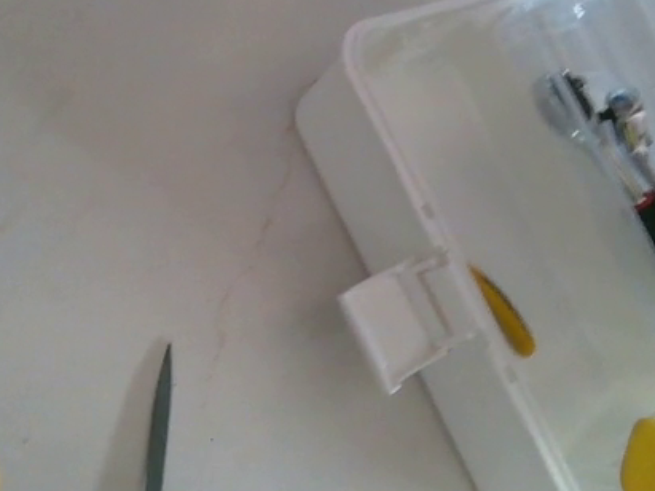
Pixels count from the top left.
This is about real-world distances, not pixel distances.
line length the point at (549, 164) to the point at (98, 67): 25.2 cm
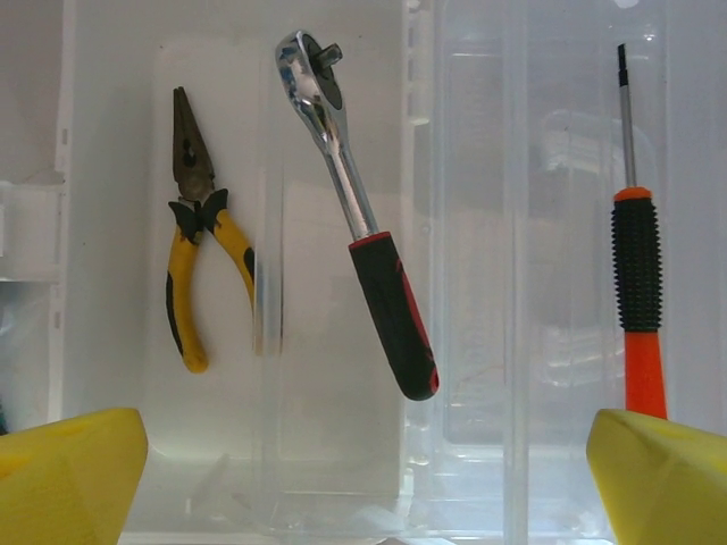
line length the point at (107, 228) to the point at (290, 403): 13.3 cm
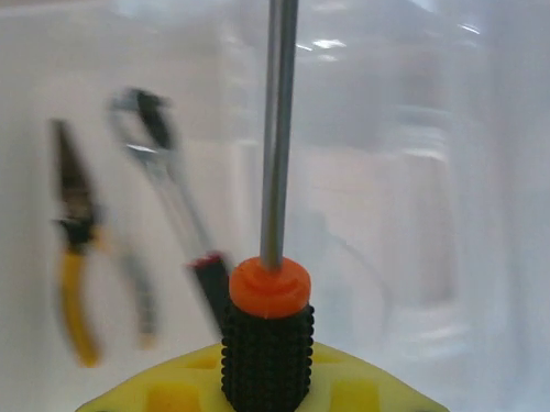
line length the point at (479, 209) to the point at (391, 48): 11.5 cm
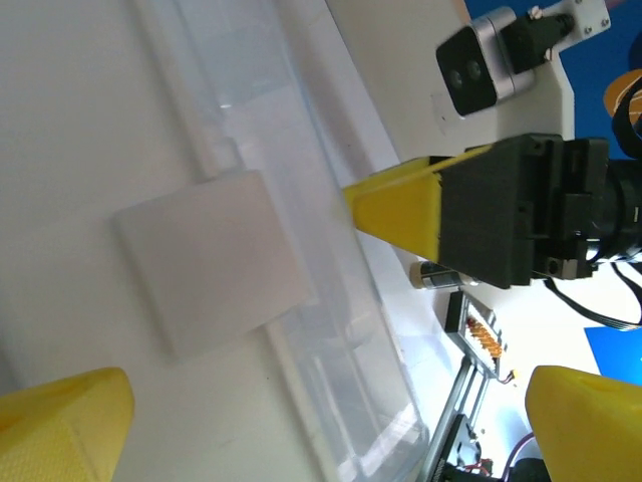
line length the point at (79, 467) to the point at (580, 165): 18.9 cm
